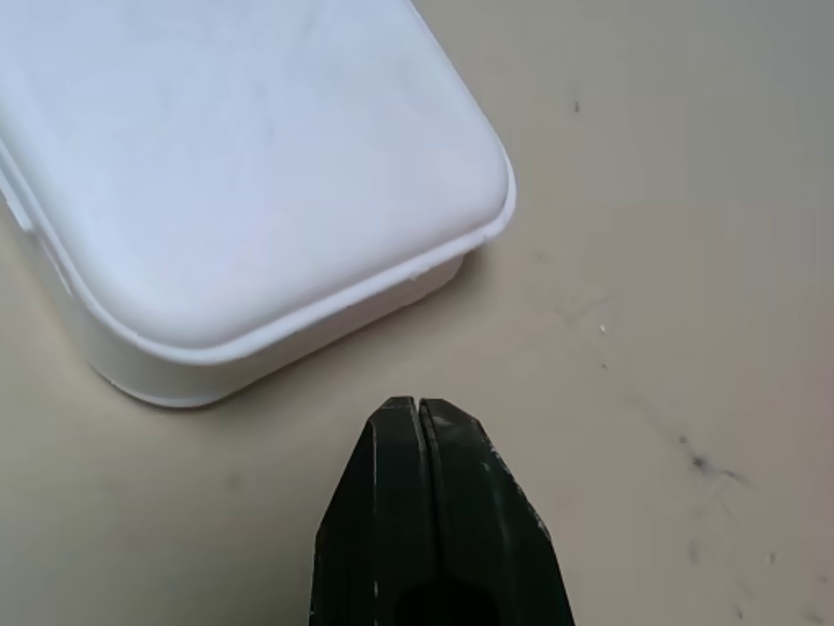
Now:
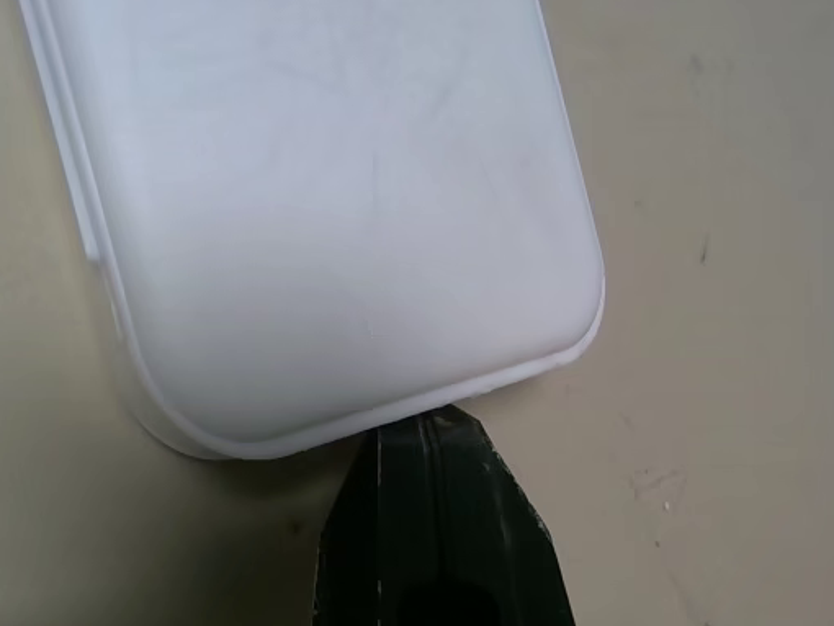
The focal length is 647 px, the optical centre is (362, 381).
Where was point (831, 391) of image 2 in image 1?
[712, 161]
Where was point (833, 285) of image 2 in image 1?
[683, 72]
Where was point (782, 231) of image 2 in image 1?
[618, 33]
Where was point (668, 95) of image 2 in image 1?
out of view
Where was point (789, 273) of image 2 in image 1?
[636, 67]
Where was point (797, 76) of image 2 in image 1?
out of view
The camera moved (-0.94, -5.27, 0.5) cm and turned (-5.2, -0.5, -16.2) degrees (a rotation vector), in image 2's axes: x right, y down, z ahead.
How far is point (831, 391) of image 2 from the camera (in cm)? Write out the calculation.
In image 1: (712, 161)
Lens distortion: small
With the camera's turn undone = (712, 161) rotated by (5.2, 0.5, 16.2) degrees = (787, 205)
Disparity in y = 205 − 391 = -186 px
Pixels from centre = 205 − 381 = -176 px
Depth = (focal length × move down − pixels from centre × move ahead) / disparity = (647 × (-5.27) − (-176) × 0.5) / (-186) = (-3409.69 − (-88)) / (-186) = -3321.69 / (-186) = 17.9 cm
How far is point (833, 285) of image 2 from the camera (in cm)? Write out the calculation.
In image 1: (683, 72)
Lens distortion: small
With the camera's turn undone = (683, 72) rotated by (5.2, 0.5, 16.2) degrees = (789, 106)
Disparity in y = 106 − 285 = -179 px
Pixels from centre = 106 − 381 = -275 px
Depth = (focal length × move down − pixels from centre × move ahead) / disparity = (647 × (-5.27) − (-275) × 0.5) / (-179) = (-3409.69 − (-137.5)) / (-179) = -3272.19 / (-179) = 18.3 cm
